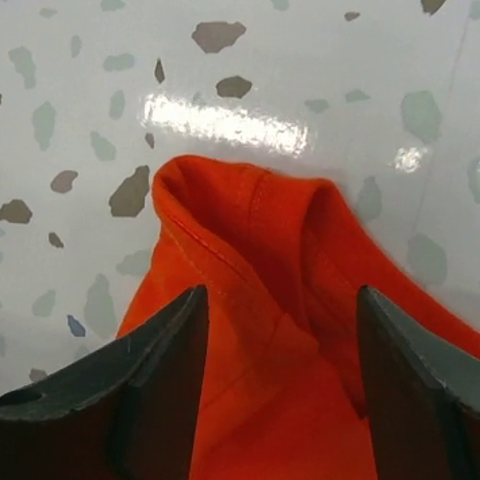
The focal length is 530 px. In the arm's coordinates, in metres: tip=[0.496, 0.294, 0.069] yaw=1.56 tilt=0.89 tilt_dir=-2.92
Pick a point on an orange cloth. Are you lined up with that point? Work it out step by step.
Orange cloth: at (276, 245)
Going straight down, the gripper lands at: (314, 285)
Error right in the image ≈ -0.011 m
Error up in the image ≈ 0.014 m
Image right, in the arm's axes = (cos(yaw), sin(yaw)) = (cos(1.56), sin(1.56)) = (0.011, 1.000)
Image up, in the arm's axes = (-sin(yaw), cos(yaw)) = (-1.000, 0.011)
Move = error right · image right + error up · image up = -0.011 · (0.011, 1.000) + 0.014 · (-1.000, 0.011) = (-0.014, -0.011) m
New position = tip + move = (0.496, 0.294) + (-0.014, -0.011) = (0.482, 0.283) m
Length of the move = √((-0.014)² + (-0.011)²) = 0.018 m
Lined up (within 0.02 m)? 0.018 < 0.02, so yes
